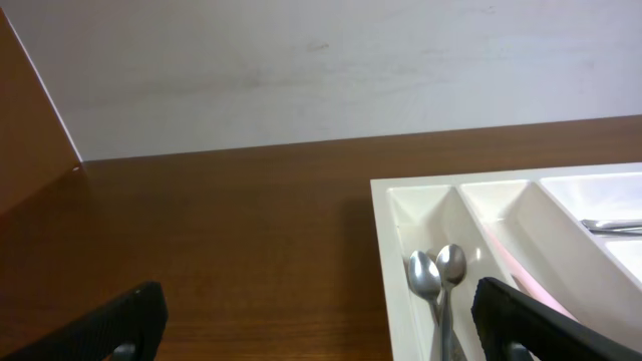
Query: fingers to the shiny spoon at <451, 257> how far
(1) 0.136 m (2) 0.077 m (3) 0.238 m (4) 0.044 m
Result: 3
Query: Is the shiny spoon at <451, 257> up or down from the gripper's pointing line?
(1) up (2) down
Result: 2
